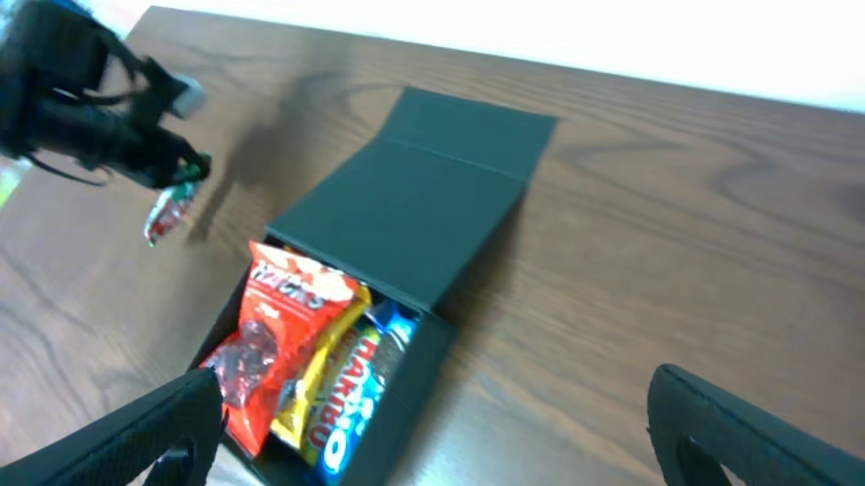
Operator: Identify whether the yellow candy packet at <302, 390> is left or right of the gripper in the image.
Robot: Left.
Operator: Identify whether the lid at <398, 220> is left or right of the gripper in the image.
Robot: Left.
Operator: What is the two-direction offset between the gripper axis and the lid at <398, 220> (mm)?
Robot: 32 millimeters to the left, 87 millimeters down.
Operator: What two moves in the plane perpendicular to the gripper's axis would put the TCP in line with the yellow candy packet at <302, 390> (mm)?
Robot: 114 millimeters to the left, 212 millimeters down.
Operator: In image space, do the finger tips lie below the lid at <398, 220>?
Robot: Yes.
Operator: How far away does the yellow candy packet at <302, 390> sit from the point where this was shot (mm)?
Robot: 390 millimeters.
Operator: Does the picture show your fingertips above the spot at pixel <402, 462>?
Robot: Yes.
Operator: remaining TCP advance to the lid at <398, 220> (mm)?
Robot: 321 millimeters.
